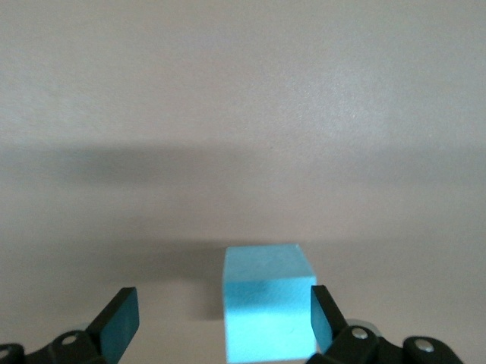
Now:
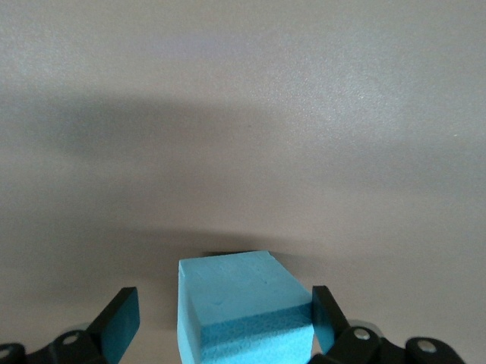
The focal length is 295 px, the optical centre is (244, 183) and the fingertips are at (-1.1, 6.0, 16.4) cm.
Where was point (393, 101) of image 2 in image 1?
[377, 115]
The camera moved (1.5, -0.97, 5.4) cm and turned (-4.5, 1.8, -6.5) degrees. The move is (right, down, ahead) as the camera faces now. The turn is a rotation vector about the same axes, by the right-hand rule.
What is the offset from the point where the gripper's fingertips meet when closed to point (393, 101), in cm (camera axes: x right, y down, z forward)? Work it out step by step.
In image 1: (377, 115)
Lens distortion: small
Without the rotation = (377, 115) rotated by (4.5, -1.8, 6.5) degrees = (377, 107)
Shift in x = 377 − 393 = -16 px
Pixels from centre = 377 − 244 = 133 px
Depth = (focal length × move right − pixels from centre × move ahead) ÷ shift = (295 × 1.5 − 133 × 5.4) ÷ (-16) = (442.5 − 718.2) ÷ (-16) = -275.7 ÷ (-16) = 17.2 cm
Right of the camera = (x − centre x) × depth ÷ focal length = (393 − 244) × 17.2 ÷ 295 = 8.7 cm
Down from the camera = (y − centre y) × depth ÷ focal length = (101 − 183) × 17.2 ÷ 295 = -4.8 cm
From the fingertips = (right, down, depth) − fingertips = (8.7, -4.8, 17.2) − (-1.1, 6.0, 16.4) = (9.8, -10.8, 0.8) cm
Between the fingers? no
